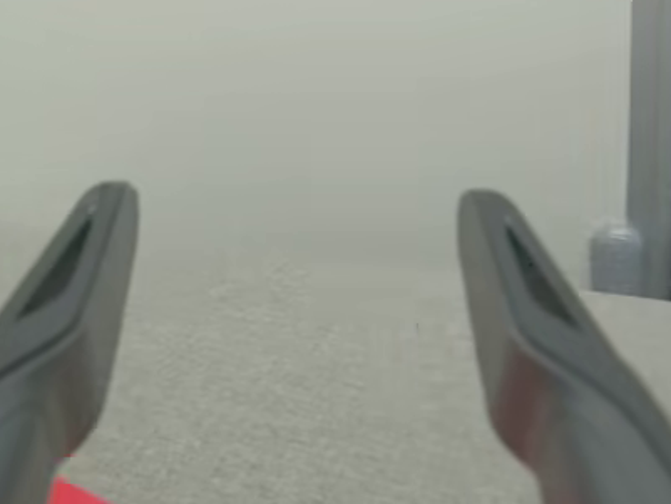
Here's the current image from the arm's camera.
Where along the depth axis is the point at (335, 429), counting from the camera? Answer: Looking through the camera, the point at (335, 429) is about 30 cm away.
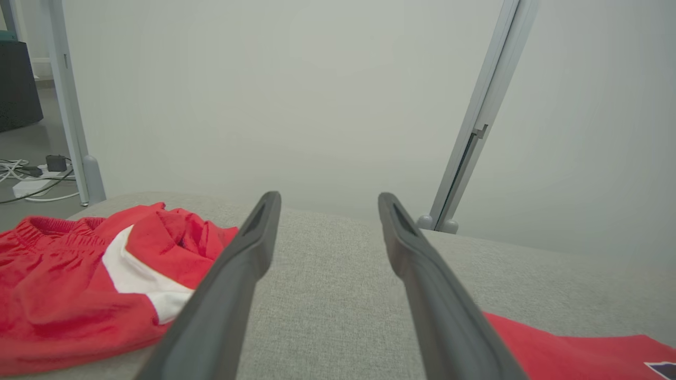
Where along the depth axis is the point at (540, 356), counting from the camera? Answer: Looking through the camera, the point at (540, 356) is about 21 cm away.
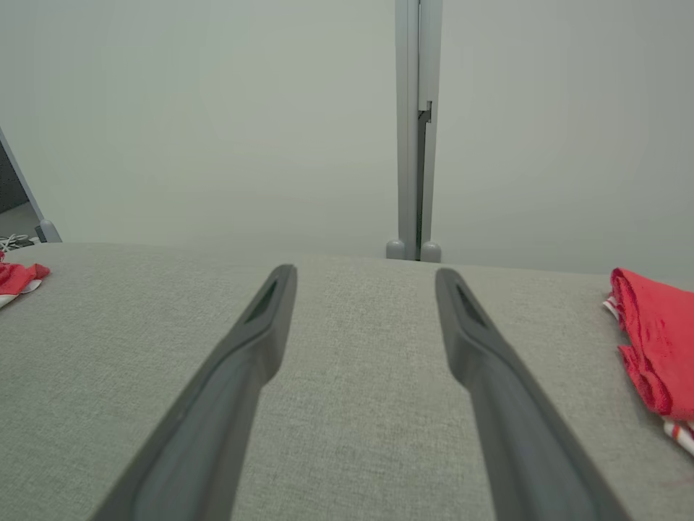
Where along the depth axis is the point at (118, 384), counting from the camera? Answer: Looking through the camera, the point at (118, 384) is about 27 cm away.
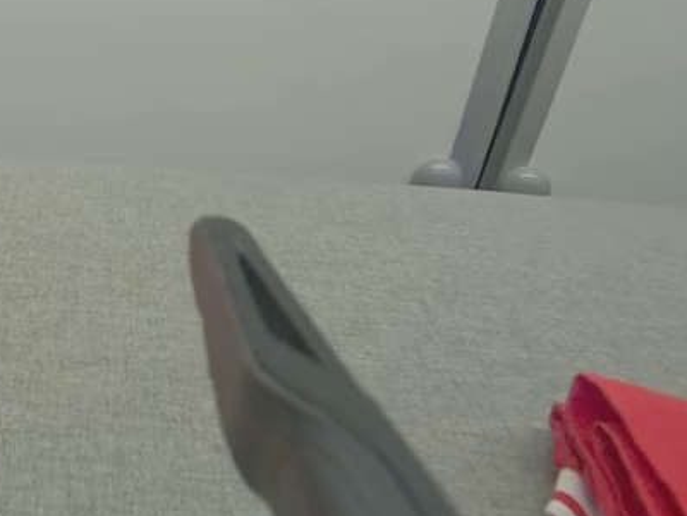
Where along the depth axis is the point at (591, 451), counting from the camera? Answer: Looking through the camera, the point at (591, 451) is about 26 cm away.
